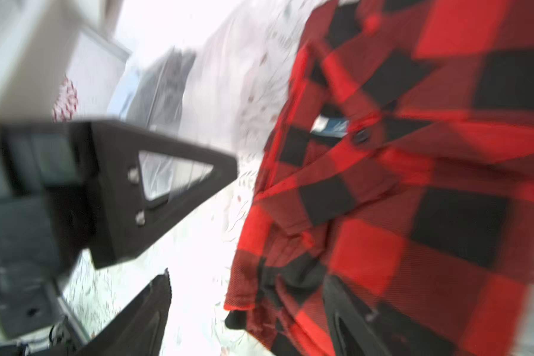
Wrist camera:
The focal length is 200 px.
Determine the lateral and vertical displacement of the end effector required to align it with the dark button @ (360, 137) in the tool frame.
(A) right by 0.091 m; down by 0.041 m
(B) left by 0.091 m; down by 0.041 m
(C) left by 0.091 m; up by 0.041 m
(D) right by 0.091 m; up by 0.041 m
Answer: (D) right by 0.091 m; up by 0.041 m
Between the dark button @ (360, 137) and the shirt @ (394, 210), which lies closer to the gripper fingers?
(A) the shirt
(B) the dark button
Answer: (A) the shirt
